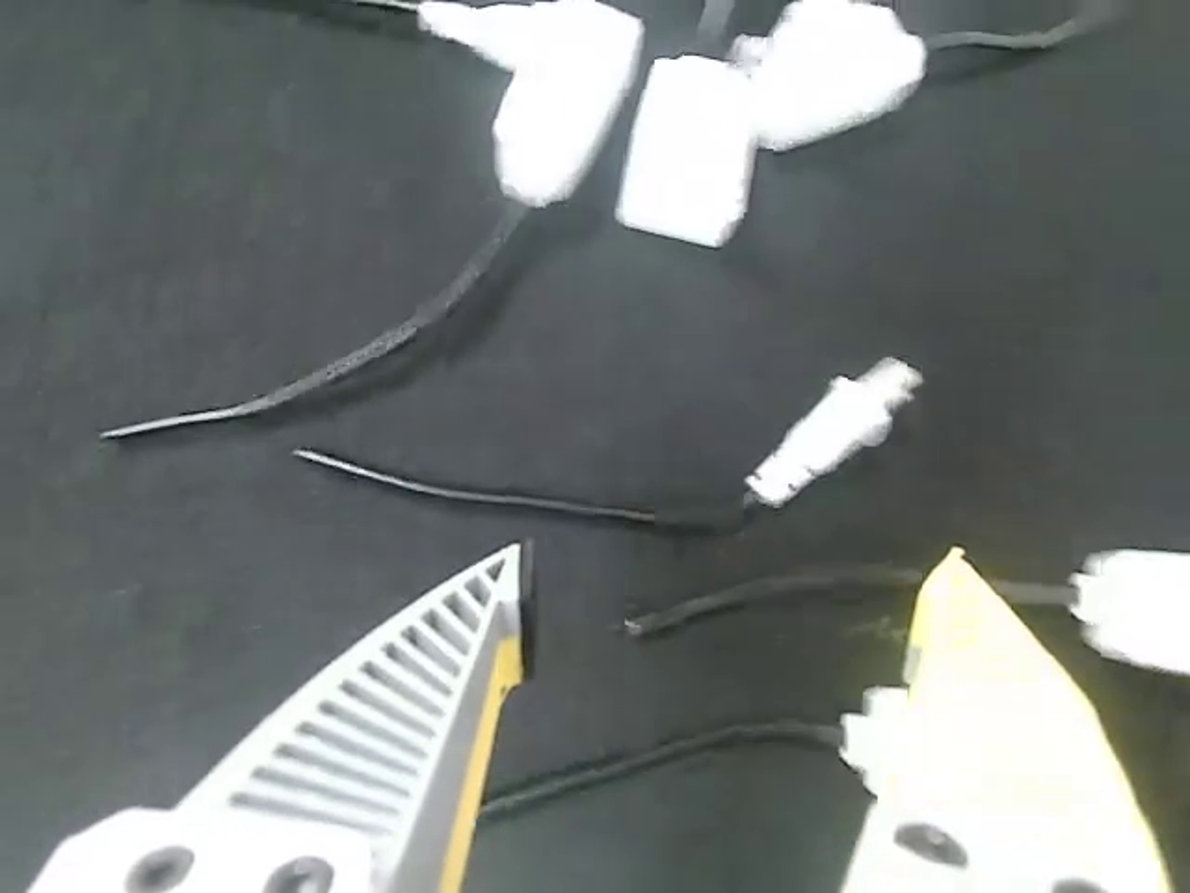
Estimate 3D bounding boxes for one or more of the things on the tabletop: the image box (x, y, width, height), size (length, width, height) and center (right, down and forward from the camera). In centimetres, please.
- white connector with cable: [747, 357, 175, 151]; [5.3, 2.0, 1.9]; [6.7, -0.3, 24.2] cm
- white plastic block: [617, 56, 138, 191]; [5.3, 3.7, 2.1]; [2.9, -8.9, 25.1] cm

